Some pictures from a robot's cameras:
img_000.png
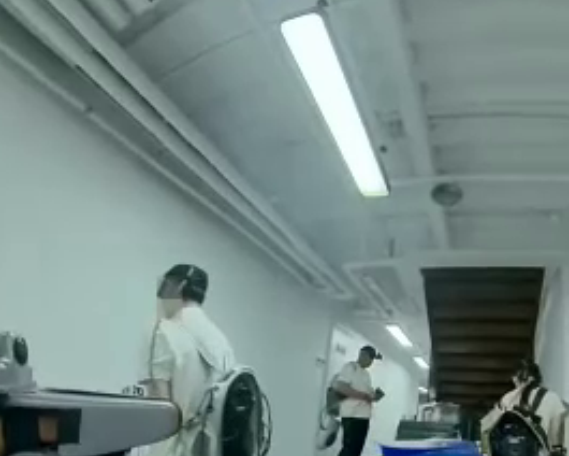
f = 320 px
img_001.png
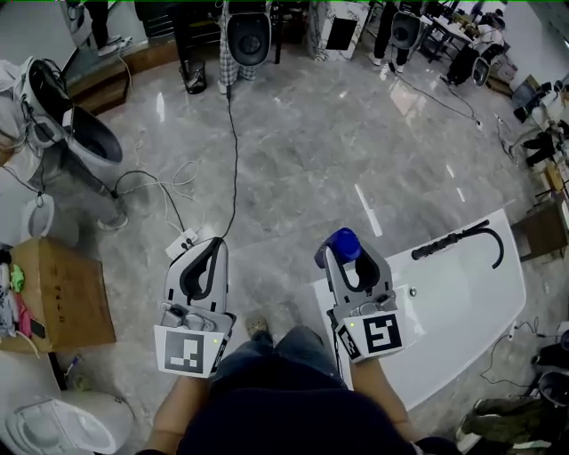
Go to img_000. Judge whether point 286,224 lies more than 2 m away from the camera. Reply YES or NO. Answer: YES
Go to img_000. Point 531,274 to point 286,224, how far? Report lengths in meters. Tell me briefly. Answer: That's roughly 2.53 m.
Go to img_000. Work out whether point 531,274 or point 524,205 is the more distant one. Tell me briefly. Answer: Point 531,274 sits farther back.
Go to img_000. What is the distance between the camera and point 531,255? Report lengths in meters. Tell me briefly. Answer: Somewhere near 2.39 m.
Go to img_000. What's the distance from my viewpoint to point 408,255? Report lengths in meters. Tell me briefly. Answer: 3.01 m or so.
